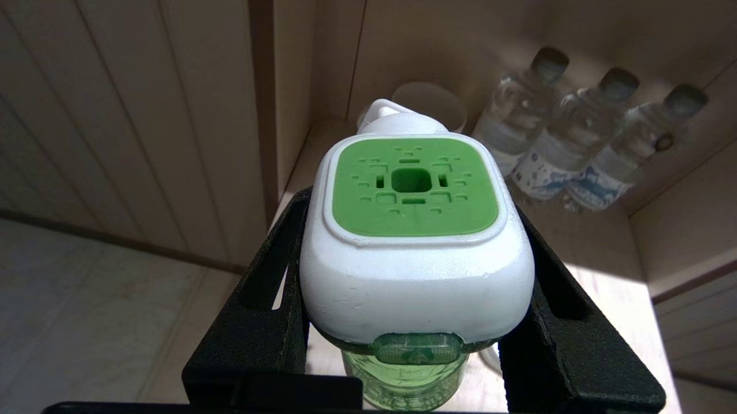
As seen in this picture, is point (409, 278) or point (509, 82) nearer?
point (409, 278)

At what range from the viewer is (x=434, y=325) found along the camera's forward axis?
0.07m

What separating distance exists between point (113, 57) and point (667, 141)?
748 mm

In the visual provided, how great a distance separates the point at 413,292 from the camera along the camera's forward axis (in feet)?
0.23

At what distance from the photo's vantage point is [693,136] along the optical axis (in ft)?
1.40

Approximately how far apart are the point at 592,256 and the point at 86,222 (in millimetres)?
1251

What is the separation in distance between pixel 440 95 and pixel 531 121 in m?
0.11

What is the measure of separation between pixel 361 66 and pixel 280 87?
0.17m

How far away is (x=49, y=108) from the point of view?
27.28 inches

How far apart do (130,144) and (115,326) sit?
22.77 inches

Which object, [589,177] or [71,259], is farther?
[71,259]

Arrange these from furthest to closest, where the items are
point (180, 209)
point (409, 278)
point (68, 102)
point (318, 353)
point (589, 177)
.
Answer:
point (180, 209) > point (68, 102) > point (589, 177) > point (318, 353) > point (409, 278)

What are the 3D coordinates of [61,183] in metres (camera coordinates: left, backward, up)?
(0.757, -0.910, 0.072)

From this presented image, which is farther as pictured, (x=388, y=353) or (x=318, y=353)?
(x=318, y=353)

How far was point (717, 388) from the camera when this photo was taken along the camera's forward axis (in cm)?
114.2

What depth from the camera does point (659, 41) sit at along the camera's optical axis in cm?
37.1

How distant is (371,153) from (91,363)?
3.978 ft

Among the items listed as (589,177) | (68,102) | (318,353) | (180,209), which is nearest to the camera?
(318,353)

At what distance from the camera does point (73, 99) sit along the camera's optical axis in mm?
662

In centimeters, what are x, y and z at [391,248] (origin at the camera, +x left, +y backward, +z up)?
(-0.4, -7.4, -0.7)

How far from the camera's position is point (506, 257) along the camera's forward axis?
75 mm

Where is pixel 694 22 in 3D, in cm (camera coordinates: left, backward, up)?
(-30.8, -35.4, 18.0)

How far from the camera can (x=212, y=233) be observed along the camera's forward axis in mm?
983
